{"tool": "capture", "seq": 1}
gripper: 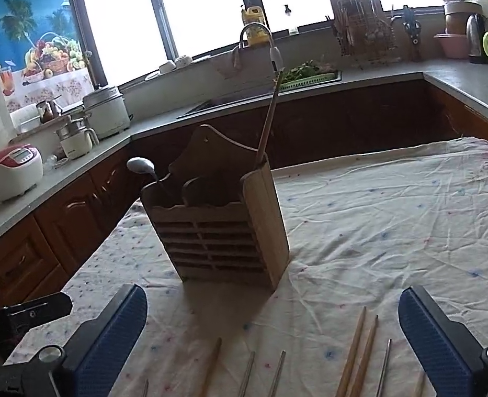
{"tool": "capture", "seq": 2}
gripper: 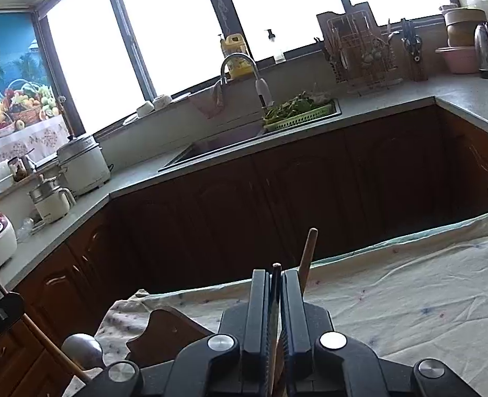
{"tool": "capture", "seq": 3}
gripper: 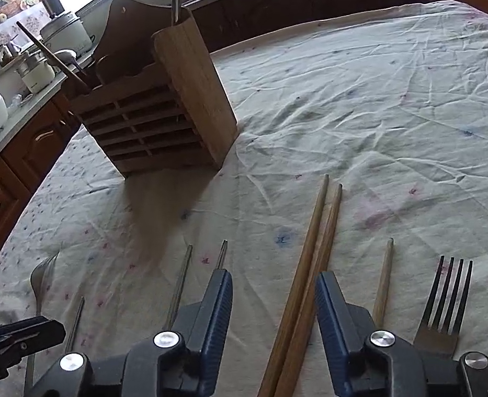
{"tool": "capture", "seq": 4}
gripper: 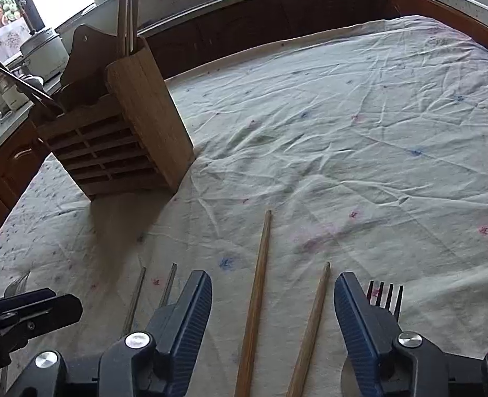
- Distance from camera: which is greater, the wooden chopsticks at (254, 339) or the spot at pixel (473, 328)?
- The wooden chopsticks at (254, 339).
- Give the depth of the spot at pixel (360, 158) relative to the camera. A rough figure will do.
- Roughly 253mm.
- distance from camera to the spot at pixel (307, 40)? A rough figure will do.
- Roughly 488mm.
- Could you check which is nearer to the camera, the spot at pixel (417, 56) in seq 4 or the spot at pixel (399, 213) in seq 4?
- The spot at pixel (399, 213) in seq 4.
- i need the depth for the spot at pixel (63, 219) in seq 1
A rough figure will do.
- Roughly 1151mm.
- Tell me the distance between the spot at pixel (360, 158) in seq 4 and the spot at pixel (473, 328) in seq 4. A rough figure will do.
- Roughly 164mm.
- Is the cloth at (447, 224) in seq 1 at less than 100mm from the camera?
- No.
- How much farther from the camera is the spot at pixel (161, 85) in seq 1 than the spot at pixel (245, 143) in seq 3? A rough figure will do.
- 1695mm.
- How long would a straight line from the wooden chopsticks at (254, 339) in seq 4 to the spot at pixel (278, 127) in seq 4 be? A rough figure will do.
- Roughly 222mm.
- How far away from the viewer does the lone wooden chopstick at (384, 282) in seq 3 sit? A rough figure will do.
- Roughly 165mm.
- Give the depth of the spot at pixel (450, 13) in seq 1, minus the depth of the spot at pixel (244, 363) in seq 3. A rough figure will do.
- 968mm.
